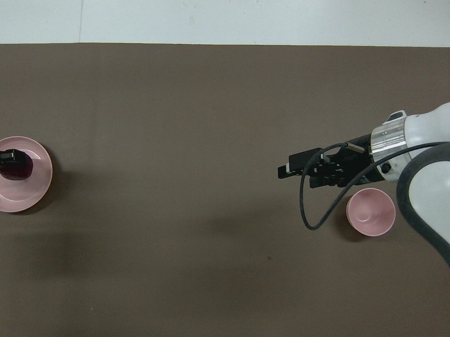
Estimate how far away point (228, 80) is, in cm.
92.0
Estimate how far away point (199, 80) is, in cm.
92.1
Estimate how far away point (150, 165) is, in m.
0.886
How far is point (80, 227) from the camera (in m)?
0.850
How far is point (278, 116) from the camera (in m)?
0.903
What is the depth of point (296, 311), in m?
0.829
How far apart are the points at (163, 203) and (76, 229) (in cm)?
23.9
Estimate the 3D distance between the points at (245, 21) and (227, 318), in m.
0.830
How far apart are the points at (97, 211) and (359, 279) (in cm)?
71.9
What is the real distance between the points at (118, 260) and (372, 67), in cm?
89.3
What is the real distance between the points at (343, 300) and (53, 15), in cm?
113.8
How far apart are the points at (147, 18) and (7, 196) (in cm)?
63.1
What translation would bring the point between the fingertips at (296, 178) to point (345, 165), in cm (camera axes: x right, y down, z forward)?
4.8, -2.2, -11.7
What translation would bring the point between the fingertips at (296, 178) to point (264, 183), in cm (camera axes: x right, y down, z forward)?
-2.1, 2.2, 26.3
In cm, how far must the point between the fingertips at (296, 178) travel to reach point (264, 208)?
27.0
